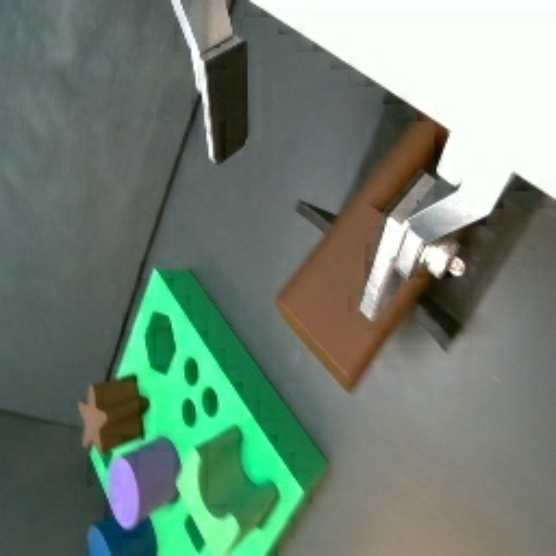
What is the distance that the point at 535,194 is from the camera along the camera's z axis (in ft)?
0.699

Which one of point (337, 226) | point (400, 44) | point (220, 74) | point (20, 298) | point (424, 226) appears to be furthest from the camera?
point (20, 298)

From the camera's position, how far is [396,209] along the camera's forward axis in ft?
0.349

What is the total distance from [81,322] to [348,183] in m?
0.384

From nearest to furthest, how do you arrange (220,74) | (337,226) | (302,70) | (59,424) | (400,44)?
(400,44) → (220,74) → (337,226) → (302,70) → (59,424)

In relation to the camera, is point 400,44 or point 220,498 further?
point 220,498

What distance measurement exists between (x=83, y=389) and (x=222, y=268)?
288 mm

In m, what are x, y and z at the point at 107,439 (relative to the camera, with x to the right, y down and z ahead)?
(-0.168, 0.123, 0.346)

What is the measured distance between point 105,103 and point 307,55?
0.228 meters

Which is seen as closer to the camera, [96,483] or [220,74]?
[220,74]

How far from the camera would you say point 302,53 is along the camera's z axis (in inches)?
12.76

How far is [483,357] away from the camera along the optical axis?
242mm

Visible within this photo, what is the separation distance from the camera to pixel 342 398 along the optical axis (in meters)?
0.302

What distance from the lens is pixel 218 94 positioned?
0.153 meters

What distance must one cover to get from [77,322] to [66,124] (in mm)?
197

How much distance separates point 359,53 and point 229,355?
0.284 meters

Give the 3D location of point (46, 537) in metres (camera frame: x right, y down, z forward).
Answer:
(-0.283, 0.243, 0.424)

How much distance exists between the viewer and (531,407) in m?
0.227

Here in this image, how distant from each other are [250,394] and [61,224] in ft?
0.955

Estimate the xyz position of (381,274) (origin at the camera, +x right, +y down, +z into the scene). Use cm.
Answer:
(3.8, -0.1, 11.9)

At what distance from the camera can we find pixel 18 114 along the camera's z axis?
1.212ft

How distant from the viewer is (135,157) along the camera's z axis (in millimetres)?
403
